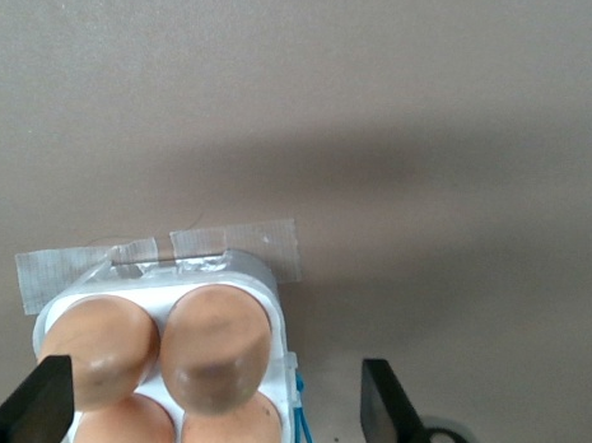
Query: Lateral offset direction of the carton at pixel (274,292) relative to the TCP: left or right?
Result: right
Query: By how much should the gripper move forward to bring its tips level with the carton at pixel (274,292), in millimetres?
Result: approx. 58 mm
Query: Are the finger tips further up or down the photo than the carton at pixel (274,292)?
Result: down
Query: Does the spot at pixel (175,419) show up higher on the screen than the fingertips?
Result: no
